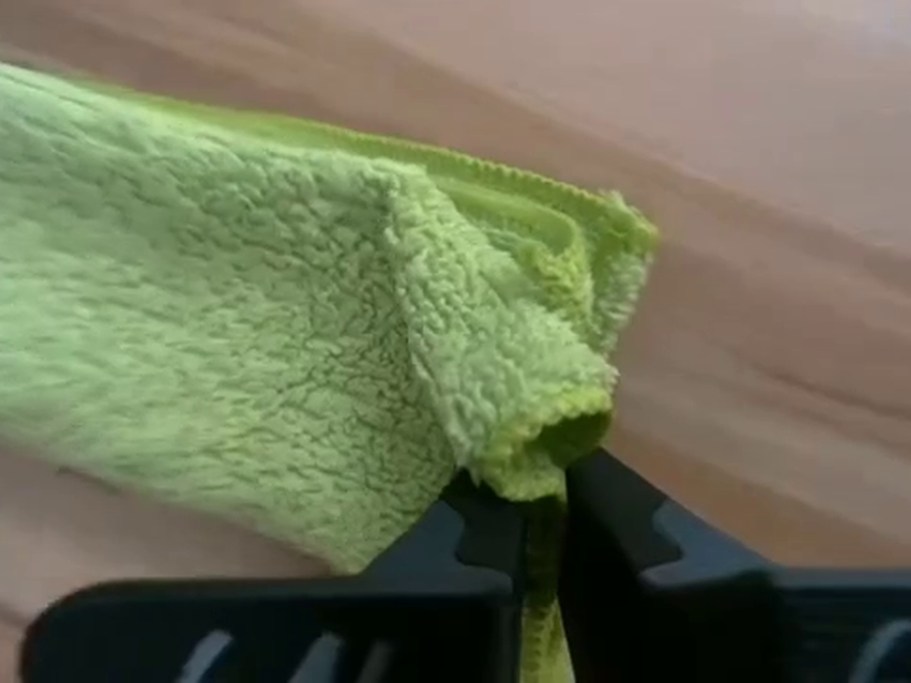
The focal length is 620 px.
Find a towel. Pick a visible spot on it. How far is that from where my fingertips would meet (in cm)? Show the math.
Where the fingertips would meet: at (539, 447), depth ≈ 10.9 cm
Towel: at (281, 312), depth ≈ 11.3 cm
Forward = object depth - fingertip depth = 11.3 - 10.9 = 0.4 cm
Right of the fingertips ≈ -4.7 cm
Down from the fingertips ≈ -2.4 cm
Total distance = √(forward² + right² + down²) = √(0.4² + (-4.7)² + (-2.4)²) = 5.3 cm
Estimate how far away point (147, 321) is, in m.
0.11
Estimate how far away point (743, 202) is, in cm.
11.8
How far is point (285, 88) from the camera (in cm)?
12.9
